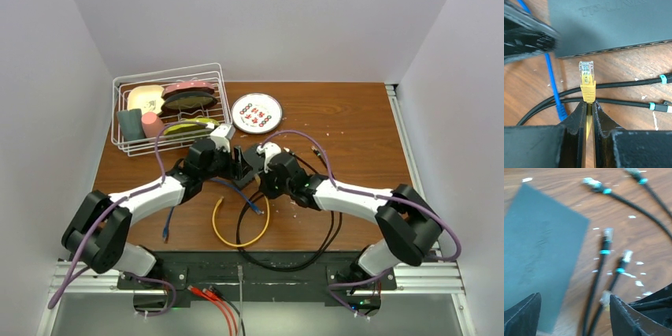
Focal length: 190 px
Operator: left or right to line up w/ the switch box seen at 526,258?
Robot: left
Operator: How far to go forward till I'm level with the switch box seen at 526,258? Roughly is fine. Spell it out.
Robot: seven centimetres
